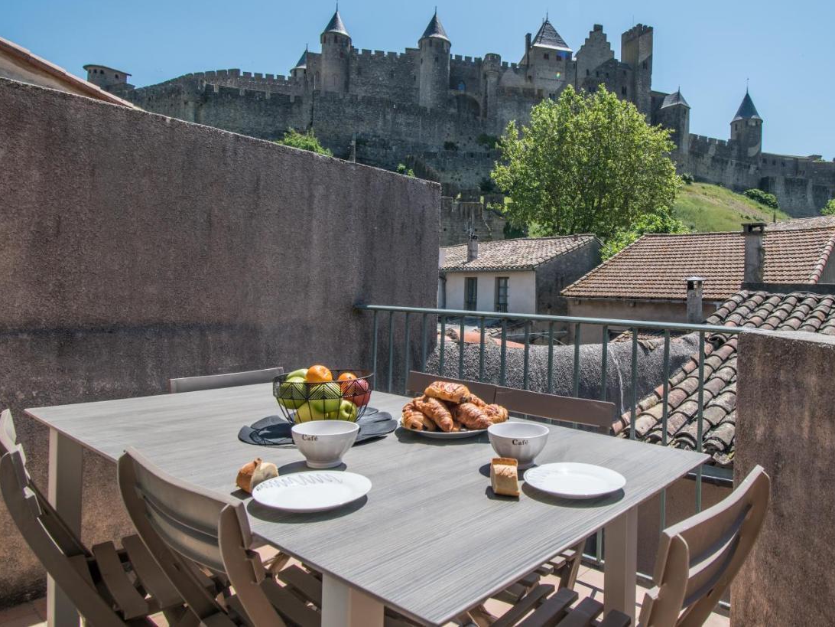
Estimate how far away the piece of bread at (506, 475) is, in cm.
138.4
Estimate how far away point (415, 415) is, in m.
1.890
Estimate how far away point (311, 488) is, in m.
1.351
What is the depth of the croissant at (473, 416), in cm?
188.7
